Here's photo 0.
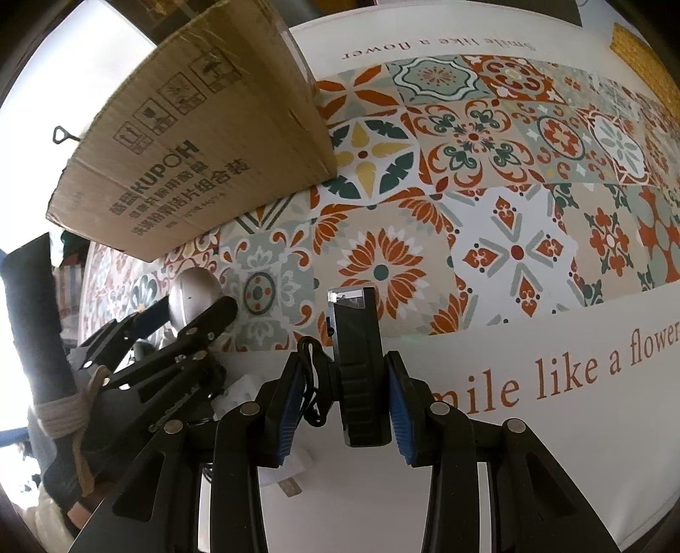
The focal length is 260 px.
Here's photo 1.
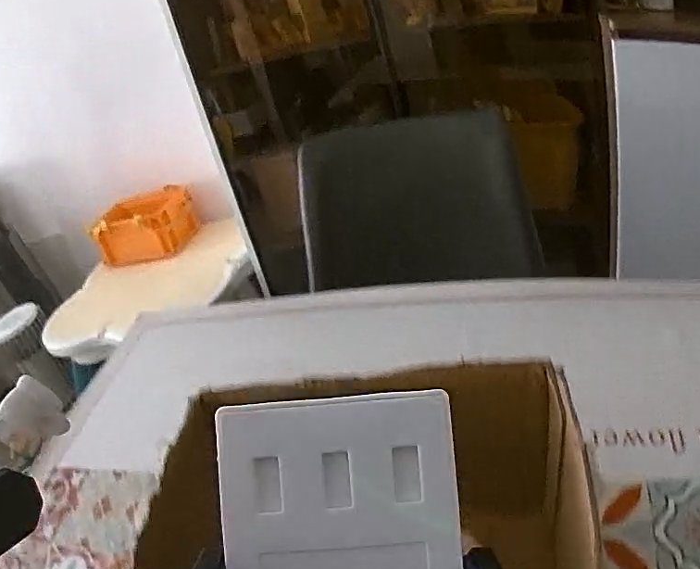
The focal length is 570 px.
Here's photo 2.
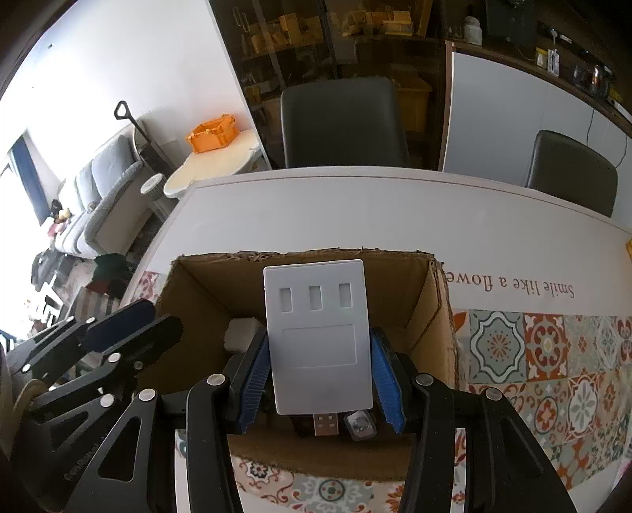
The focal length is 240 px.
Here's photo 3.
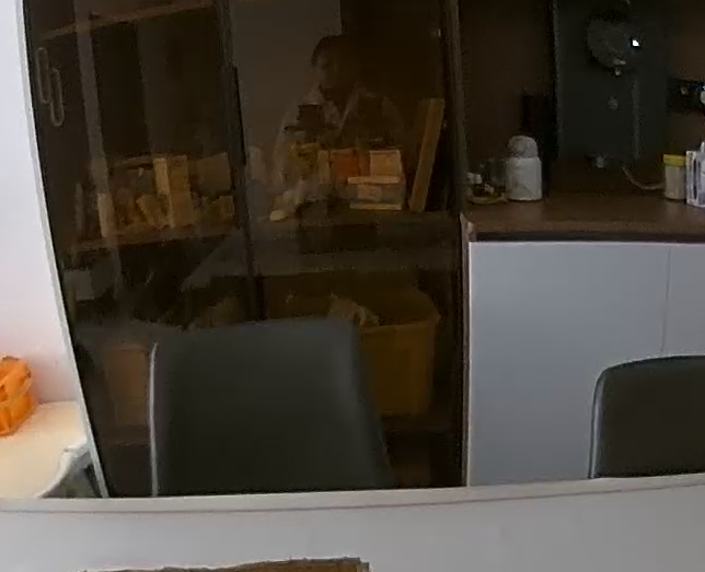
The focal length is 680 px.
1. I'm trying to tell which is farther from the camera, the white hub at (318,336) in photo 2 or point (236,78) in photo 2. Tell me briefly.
Point (236,78) in photo 2, I'd say.
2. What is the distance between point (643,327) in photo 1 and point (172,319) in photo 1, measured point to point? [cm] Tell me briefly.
Looks like 60.8 cm.
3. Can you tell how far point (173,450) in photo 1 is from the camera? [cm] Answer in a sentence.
It's 32.1 cm away.
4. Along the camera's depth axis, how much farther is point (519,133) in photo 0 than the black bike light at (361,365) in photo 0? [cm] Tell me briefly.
Estimated 4.4 cm.
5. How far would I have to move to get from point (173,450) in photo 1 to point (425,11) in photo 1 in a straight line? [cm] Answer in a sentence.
My estimate is 106.3 cm.
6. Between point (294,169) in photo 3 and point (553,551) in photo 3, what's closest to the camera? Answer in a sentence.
Point (553,551) in photo 3 is nearer.
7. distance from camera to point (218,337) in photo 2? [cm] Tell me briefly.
Depth: 26.8 cm.
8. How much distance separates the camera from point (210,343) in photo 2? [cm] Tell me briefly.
25.3 cm, roughly.
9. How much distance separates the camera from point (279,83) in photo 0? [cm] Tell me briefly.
Estimated at 9.6 cm.
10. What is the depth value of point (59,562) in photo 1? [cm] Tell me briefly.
45.0 cm.
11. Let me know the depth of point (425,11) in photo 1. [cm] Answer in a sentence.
I'd say 109.7 cm.
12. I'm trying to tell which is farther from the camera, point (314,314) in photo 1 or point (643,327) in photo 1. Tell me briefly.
Point (314,314) in photo 1, I'd say.
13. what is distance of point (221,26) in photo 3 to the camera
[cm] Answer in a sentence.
I'd estimate 124.1 cm.
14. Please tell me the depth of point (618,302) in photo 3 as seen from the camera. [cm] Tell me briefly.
121.2 cm or so.
